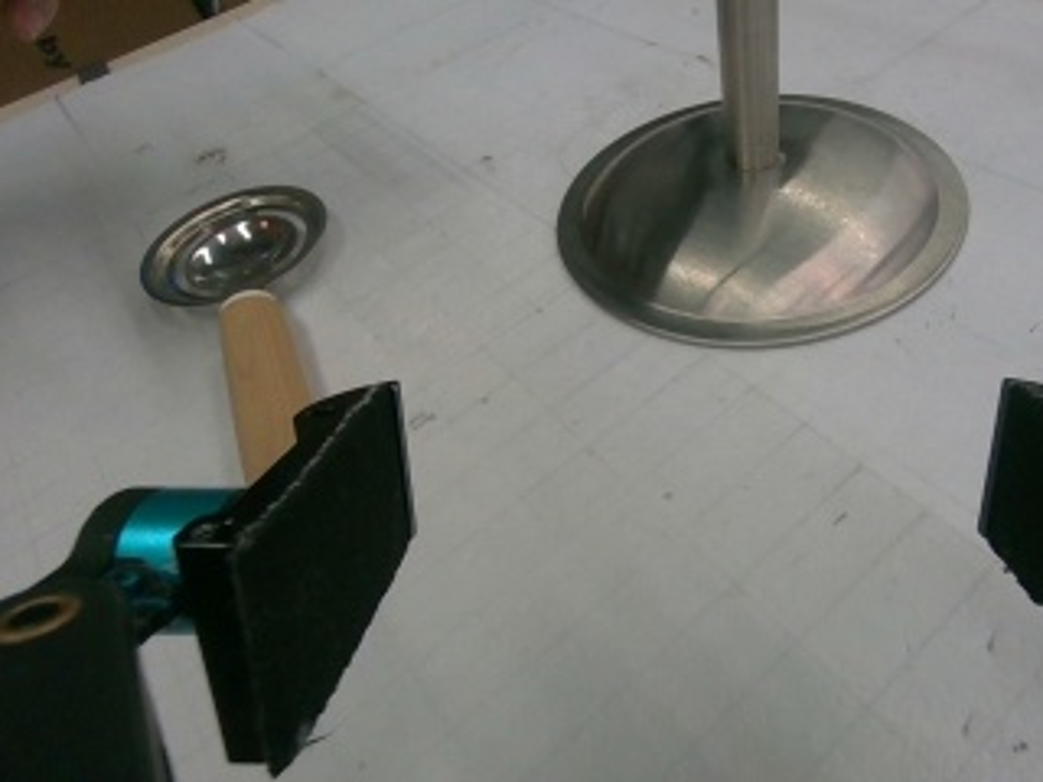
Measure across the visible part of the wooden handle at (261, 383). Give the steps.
Physical span ≈ 2.2 cm
Edges: (228, 389), (302, 377)
Span in the image = √((302 - 228)² + (389 - 377)²) = 75 px
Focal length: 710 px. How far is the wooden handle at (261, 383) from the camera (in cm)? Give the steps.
Depth = focal length × physical span / span in the image = 710 × 2.2 / 75 = 20.8 cm
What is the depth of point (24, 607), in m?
0.061
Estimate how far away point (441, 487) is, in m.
0.204
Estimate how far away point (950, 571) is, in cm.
16.5
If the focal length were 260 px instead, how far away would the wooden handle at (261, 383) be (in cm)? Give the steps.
Depth = focal length × physical span / span in the image = 260 × 2.2 / 75 = 7.6 cm
